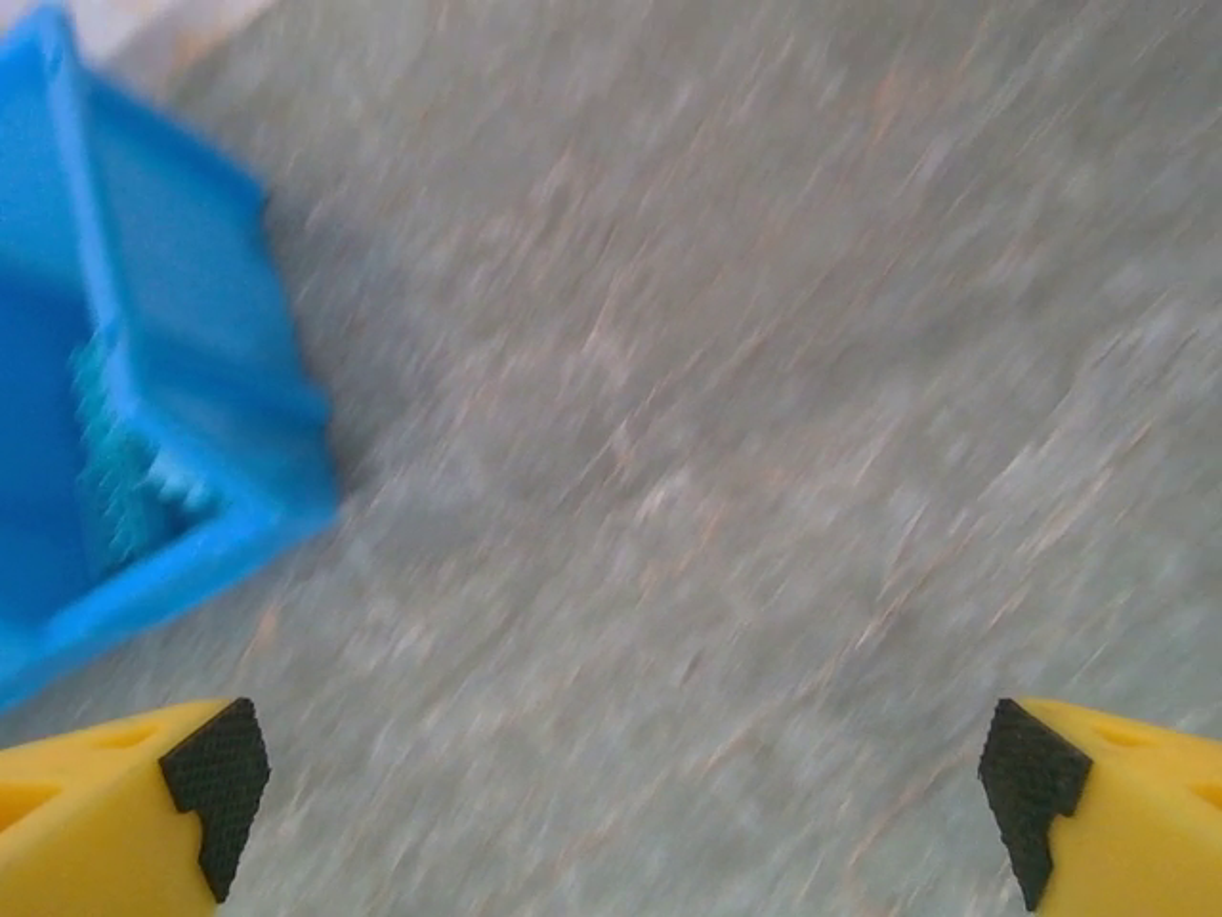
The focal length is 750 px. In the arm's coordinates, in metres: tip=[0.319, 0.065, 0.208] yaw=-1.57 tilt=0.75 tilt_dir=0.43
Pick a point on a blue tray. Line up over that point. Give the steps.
Blue tray: pixel (163, 411)
Spot straight below the gripper: (811, 655)
Gap right in the image ≈ -0.204 m
Gap up in the image ≈ 0.084 m
Image right, in the arm's axes = (cos(yaw), sin(yaw)) = (cos(-1.57), sin(-1.57)) = (0.001, -1.000)
Image up, in the arm's axes = (-sin(yaw), cos(yaw)) = (1.000, 0.001)
Move = gap right × image right + gap up × image up = -0.204 × (0.001, -1.000) + 0.084 × (1.000, 0.001) = (0.084, 0.204) m
Target = tip + move = (0.319, 0.065) + (0.084, 0.204) = (0.403, 0.269) m
Length of the move = √(0.084² + 0.204²) = 0.221 m
Lined up already (within 0.02 m)? 0.221 ≥ 0.02, so no
